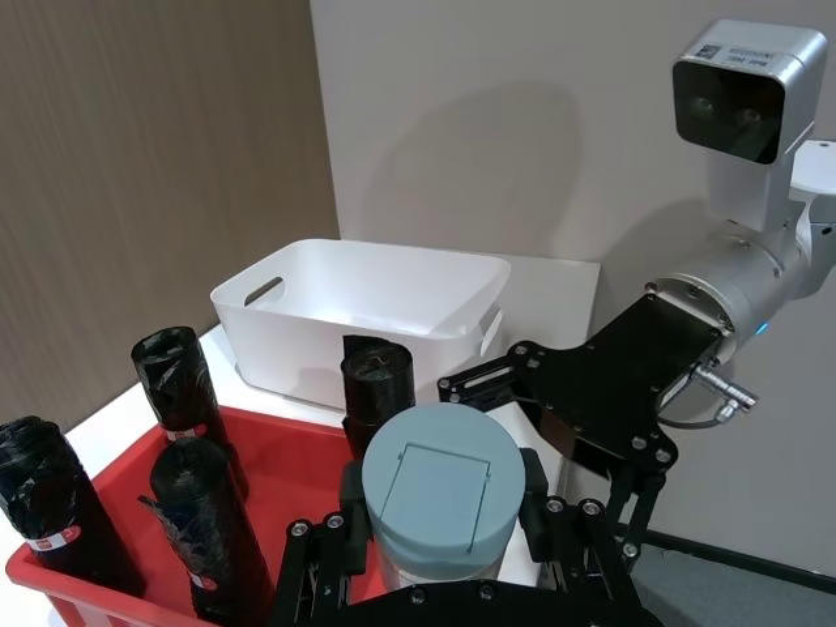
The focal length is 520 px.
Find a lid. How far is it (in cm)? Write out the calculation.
Position in the image: (443, 497)
Edge pixels: (364, 498), (524, 485)
Span in pixels = sqrt((524 - 364)^2 + (498 - 485)^2) = 161 px
Actual span: about 4.9 cm
Distance = focal length * actual span / span in pixels = 520 * 4.9 / 161 = 15.8 cm
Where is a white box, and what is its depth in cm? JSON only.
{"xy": [380, 307], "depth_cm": 69.9}
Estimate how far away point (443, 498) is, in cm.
15.5
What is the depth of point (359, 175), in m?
0.935
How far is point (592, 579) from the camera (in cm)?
14.3
